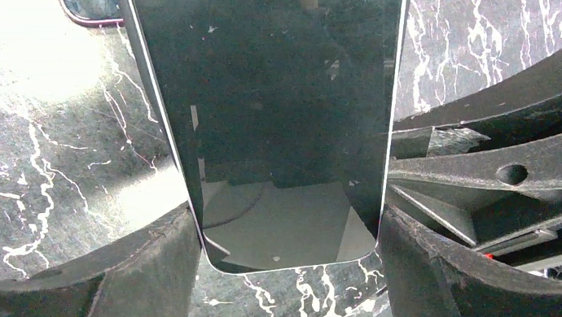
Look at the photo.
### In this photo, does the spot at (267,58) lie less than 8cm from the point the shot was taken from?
No.

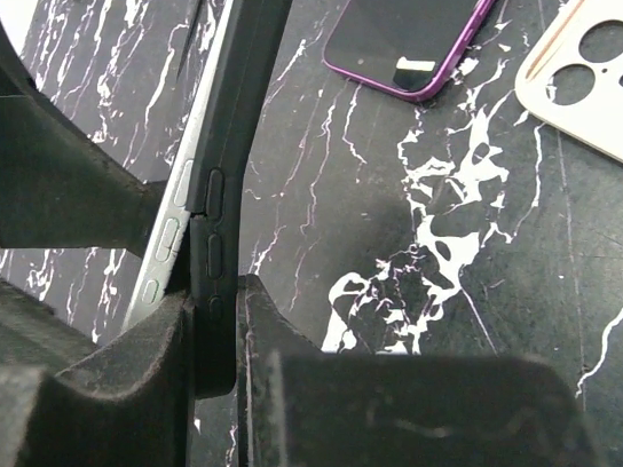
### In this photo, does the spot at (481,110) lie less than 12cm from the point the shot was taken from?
No.

